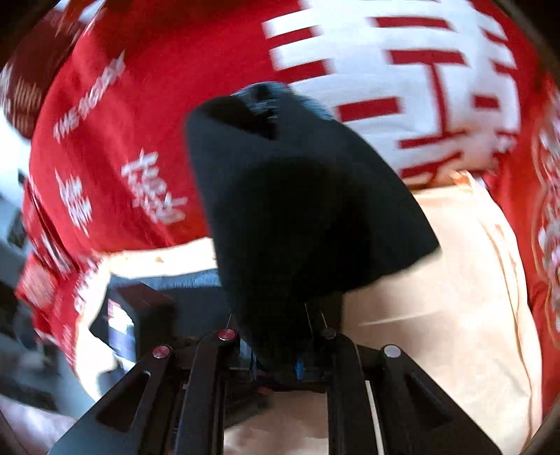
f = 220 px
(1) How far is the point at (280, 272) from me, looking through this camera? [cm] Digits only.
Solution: 7.1
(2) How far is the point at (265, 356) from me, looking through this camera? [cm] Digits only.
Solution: 8.1
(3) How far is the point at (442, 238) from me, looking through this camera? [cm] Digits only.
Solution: 22.2
